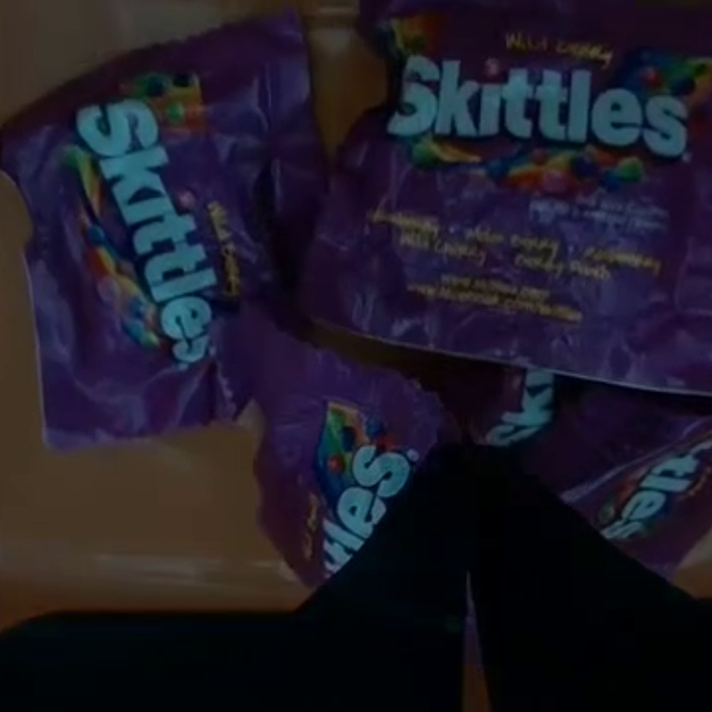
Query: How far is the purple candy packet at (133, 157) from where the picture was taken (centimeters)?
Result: ~12.9 centimeters
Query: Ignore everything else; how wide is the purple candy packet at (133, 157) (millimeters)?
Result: ~62 millimeters
